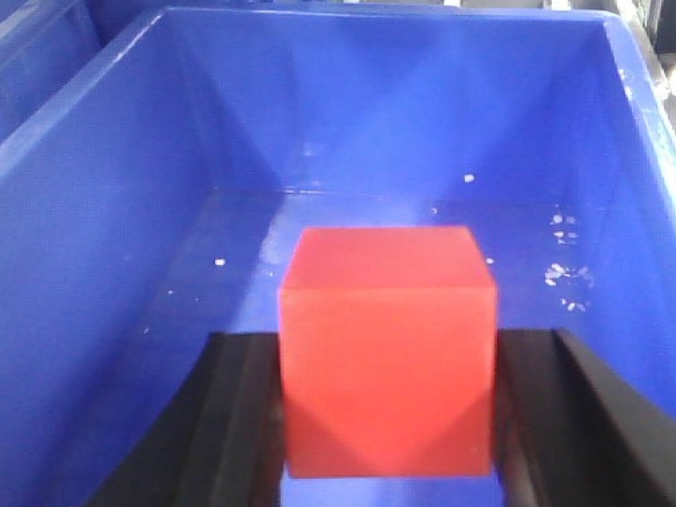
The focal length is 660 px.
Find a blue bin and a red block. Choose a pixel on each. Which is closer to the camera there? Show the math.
Blue bin: at (132, 225), depth ~ 46.3 cm
Red block: at (388, 309), depth ~ 10.4 cm
Depths: 10.4 < 46.3
Closer to the camera: red block
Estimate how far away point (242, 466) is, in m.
0.08
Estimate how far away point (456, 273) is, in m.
0.11
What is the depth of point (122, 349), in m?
0.45
